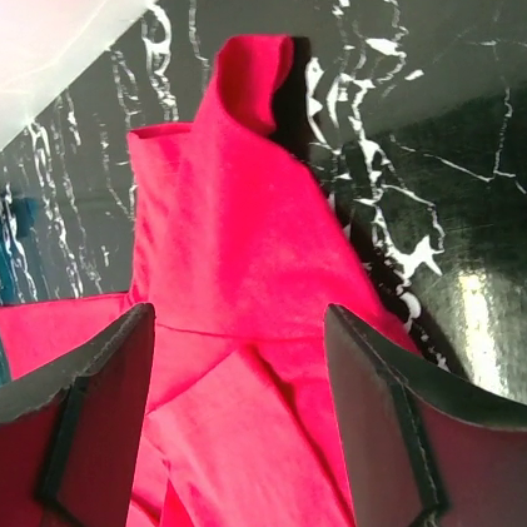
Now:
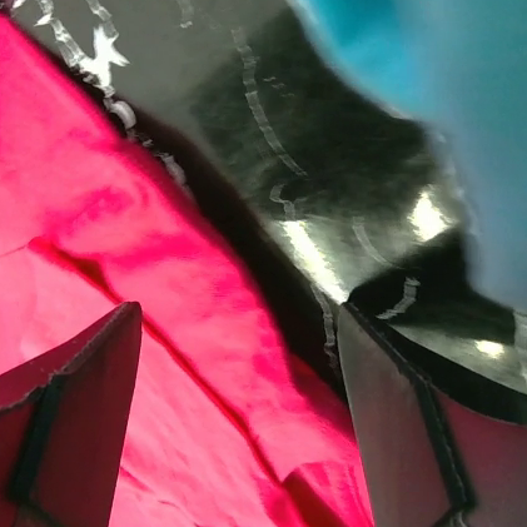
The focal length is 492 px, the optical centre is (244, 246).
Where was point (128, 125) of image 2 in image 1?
[412, 315]
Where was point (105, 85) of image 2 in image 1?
[406, 277]
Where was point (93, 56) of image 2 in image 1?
[407, 252]
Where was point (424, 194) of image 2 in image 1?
out of view
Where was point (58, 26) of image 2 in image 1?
[378, 213]
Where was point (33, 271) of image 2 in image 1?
[218, 364]
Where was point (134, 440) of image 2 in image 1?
out of view
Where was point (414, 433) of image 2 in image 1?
on the gripper
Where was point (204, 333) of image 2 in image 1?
hidden
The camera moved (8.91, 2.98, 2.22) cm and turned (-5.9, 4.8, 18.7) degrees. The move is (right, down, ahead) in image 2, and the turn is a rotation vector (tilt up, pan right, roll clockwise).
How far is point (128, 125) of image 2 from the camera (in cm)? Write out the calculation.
Same point in image 1: (412, 315)
Lens distortion: small
Corrected for the turn = (412, 315) rotated by (5.9, -4.8, -18.7) degrees = (372, 215)
Parallax in x = 372 - 128 = 244 px
Pixels from centre = 372 - 244 = 128 px
Depth = (focal length * move right - pixels from centre * move ahead) / parallax = (492 * 8.91 - 128 * 2.22) / 244 = (4383.72 - 284.16) / 244 = 4099.56 / 244 = 16.8 cm
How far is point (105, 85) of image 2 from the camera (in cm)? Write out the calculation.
Same point in image 1: (406, 277)
Lens distortion: small
Corrected for the turn = (406, 277) rotated by (5.9, -4.8, -18.7) degrees = (356, 181)
Parallax in x = 356 - 105 = 251 px
Pixels from centre = 356 - 244 = 112 px
Depth = (focal length * move right - pixels from centre * move ahead) / parallax = (492 * 8.91 - 112 * 2.22) / 251 = (4383.72 - 248.64) / 251 = 4135.08 / 251 = 16.5 cm
